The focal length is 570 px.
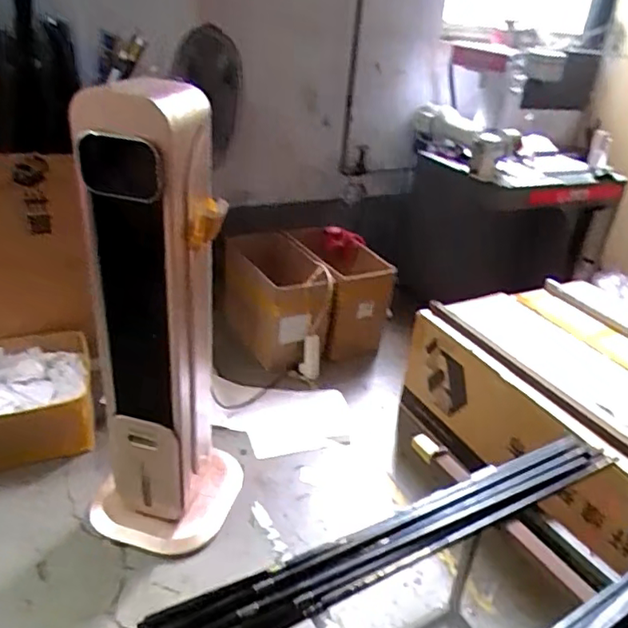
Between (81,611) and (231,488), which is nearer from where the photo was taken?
(81,611)

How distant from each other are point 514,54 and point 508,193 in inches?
20.44

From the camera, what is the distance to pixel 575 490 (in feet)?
4.681

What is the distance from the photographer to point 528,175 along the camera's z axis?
7.306ft

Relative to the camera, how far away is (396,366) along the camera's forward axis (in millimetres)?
2194

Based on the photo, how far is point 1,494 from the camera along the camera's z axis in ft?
5.294

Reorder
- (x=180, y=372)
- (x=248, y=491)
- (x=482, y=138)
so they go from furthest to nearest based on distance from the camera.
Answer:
(x=482, y=138) > (x=248, y=491) > (x=180, y=372)

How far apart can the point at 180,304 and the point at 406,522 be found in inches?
25.75

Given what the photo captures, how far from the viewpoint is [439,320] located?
1876 millimetres

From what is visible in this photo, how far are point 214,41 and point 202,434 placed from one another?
116.3 centimetres

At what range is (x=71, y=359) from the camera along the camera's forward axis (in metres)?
1.888

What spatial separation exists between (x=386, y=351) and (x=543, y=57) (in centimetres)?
119.4

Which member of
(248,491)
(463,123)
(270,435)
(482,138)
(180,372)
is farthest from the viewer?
(463,123)

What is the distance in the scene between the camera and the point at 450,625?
136.9 cm

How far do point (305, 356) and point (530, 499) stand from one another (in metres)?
1.194

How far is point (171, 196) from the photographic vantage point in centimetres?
108.3

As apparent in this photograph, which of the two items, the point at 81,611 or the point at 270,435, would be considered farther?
the point at 270,435

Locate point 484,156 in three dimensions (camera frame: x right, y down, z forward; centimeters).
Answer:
(63.0, -58.3, 211.2)

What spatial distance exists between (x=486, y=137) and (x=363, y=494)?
138.9cm

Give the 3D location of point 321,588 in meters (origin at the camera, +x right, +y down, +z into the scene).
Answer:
(0.012, 0.437, 0.910)

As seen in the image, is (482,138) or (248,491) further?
(482,138)

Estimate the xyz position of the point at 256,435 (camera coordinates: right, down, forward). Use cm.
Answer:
(-19.3, 40.7, 191.0)

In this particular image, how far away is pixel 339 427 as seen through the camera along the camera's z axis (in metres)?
1.959
